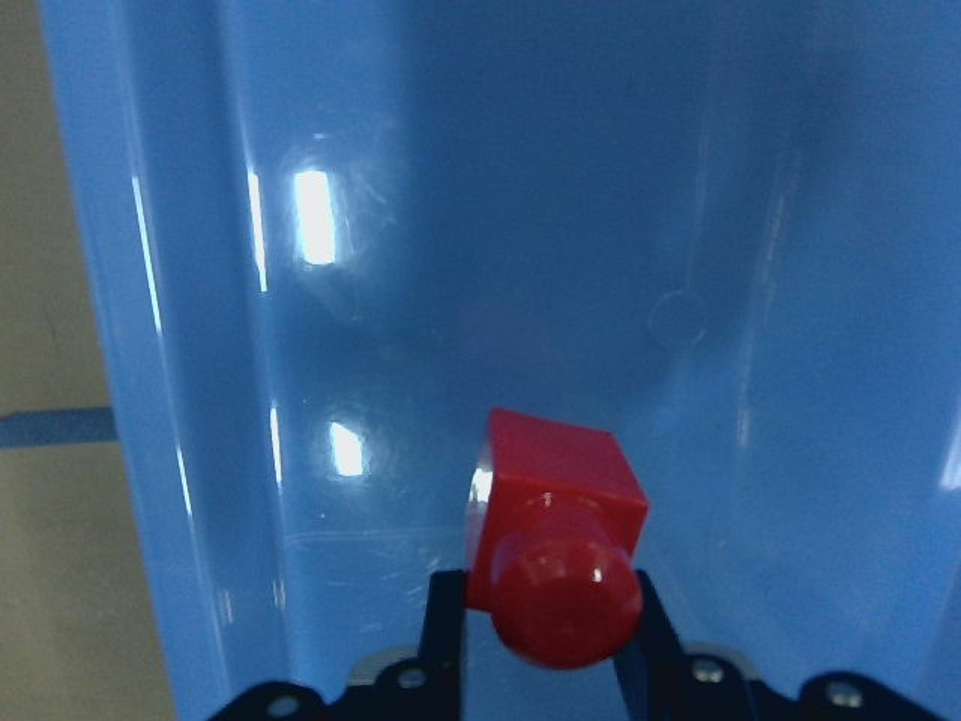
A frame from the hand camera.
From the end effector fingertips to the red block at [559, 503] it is 0.032 m.
